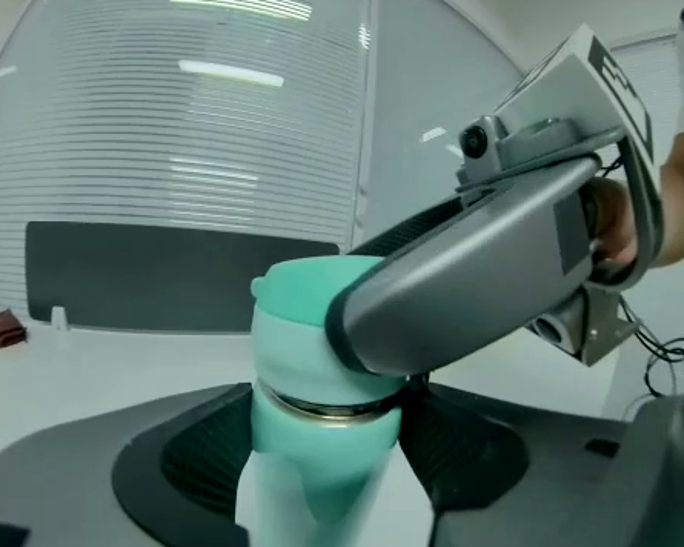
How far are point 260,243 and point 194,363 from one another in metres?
0.31

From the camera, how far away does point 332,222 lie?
25.34 inches

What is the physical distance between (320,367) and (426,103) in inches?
39.49

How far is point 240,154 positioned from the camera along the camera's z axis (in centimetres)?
51.1

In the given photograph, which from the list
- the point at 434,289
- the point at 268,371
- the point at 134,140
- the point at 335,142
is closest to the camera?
the point at 434,289

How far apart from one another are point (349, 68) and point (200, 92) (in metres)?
0.46

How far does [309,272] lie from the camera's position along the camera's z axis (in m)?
0.07

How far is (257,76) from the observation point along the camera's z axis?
1.607 feet

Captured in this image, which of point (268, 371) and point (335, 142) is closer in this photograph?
point (268, 371)

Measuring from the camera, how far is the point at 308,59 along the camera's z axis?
537 millimetres

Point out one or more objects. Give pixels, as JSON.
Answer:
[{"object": "pale green cylindrical bottle", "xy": [300, 537]}]

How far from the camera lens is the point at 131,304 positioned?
1.369 ft

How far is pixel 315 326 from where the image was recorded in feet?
0.21

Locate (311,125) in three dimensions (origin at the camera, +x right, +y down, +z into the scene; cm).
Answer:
(-8.1, -41.3, 57.6)

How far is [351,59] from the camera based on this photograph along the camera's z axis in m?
0.59

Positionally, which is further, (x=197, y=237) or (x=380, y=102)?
(x=380, y=102)

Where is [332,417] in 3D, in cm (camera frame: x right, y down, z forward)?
(-0.2, 4.5, 6.5)

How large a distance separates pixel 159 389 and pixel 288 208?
490 millimetres
